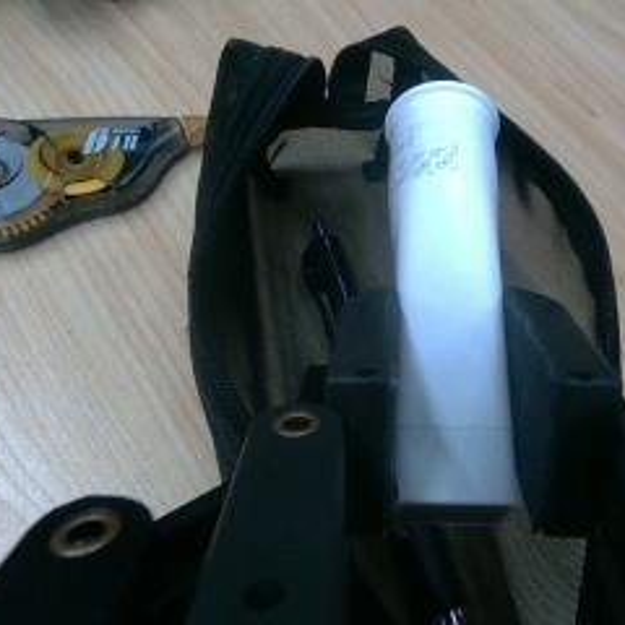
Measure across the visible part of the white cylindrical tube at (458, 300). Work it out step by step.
Actual size: about 1.9 cm
Edge pixels: (403, 304), (501, 298)
Apparent size = sqrt((501 - 403)^2 + (304 - 298)^2) = 98 px
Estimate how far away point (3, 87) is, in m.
0.22
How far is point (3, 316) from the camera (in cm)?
17.8
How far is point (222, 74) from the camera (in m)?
0.16
